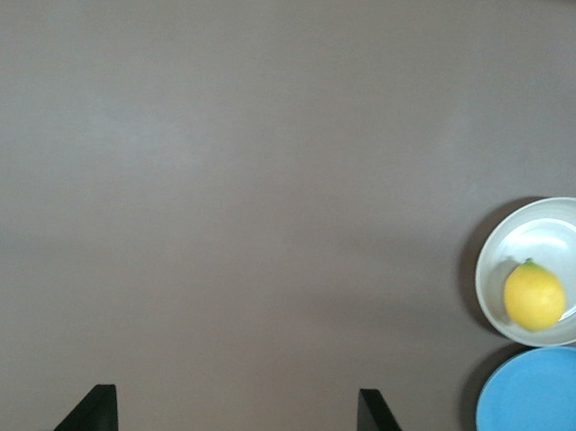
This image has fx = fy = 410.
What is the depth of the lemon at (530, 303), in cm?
50.4
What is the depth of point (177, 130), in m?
0.532
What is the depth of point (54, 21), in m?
0.514
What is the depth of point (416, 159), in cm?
53.0
